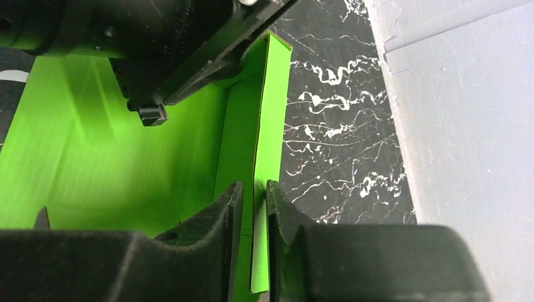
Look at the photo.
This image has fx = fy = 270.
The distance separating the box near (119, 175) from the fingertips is 0.089 meters.
